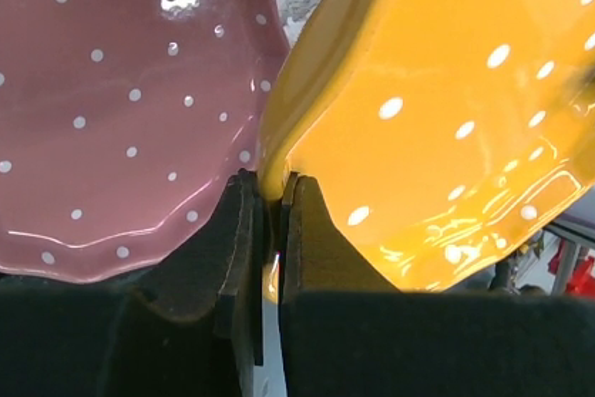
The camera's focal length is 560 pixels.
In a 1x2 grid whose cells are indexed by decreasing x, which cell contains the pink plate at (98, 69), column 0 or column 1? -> column 1
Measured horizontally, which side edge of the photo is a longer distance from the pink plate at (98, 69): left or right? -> right
